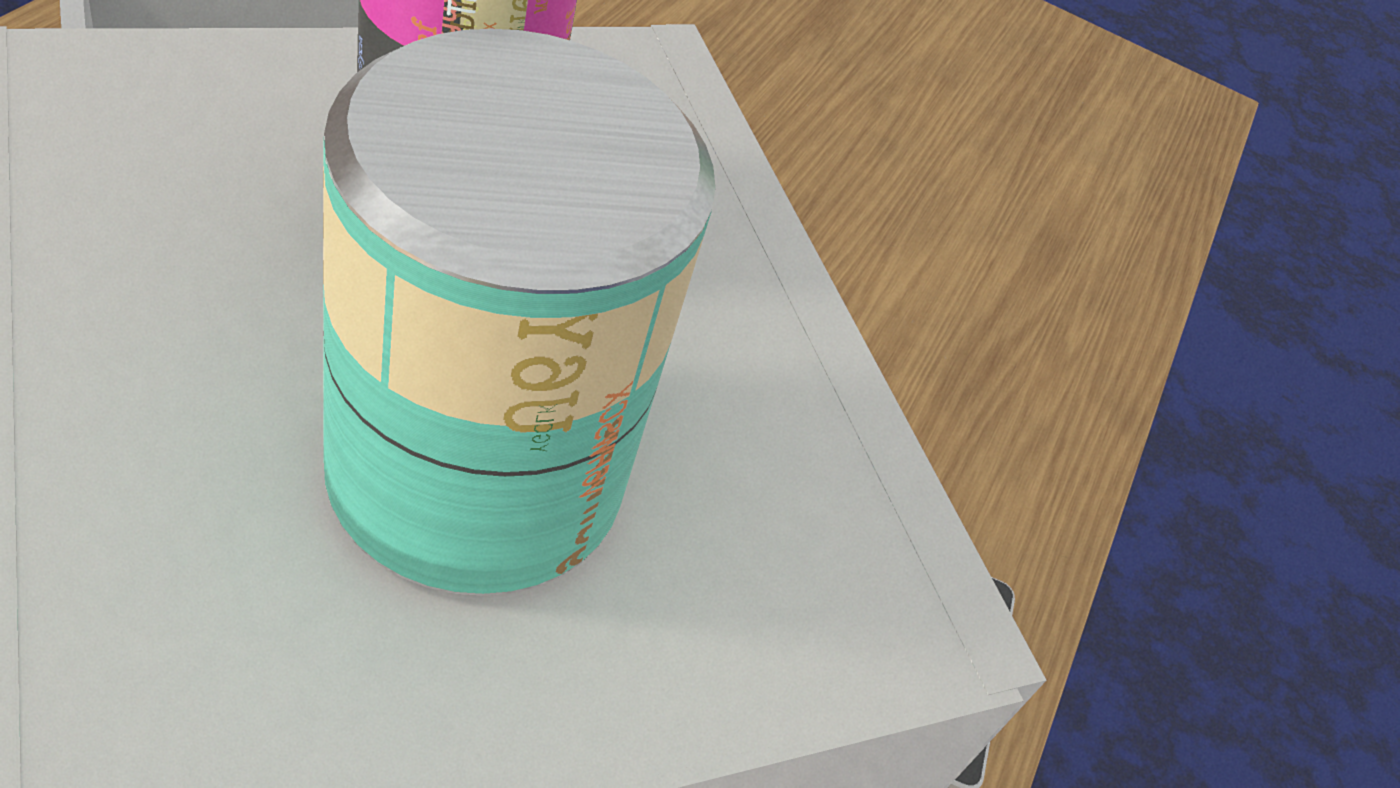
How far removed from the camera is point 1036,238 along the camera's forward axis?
3.322ft

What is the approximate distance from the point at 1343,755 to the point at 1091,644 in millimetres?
400

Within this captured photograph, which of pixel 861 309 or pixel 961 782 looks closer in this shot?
pixel 961 782

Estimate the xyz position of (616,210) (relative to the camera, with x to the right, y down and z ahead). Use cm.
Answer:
(-1.5, -3.3, 22.6)

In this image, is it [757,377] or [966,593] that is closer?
[966,593]

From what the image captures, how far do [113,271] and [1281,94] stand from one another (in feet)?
10.751

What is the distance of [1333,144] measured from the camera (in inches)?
118.00

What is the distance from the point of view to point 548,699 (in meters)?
0.281

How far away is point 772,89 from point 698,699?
0.844m

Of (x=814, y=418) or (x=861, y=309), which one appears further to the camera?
(x=861, y=309)

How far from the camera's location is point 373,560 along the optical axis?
294 millimetres

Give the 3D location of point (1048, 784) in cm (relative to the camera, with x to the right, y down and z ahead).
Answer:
(47.7, 53.5, 170.4)

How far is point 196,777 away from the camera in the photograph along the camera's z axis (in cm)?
25.3

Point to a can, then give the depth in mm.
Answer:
(498,299), 215 mm

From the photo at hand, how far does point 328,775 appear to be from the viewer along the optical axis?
0.850 ft

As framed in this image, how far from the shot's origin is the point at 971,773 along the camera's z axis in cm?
67.7

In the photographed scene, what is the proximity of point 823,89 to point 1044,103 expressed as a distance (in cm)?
22.1

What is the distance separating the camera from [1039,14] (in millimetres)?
1253
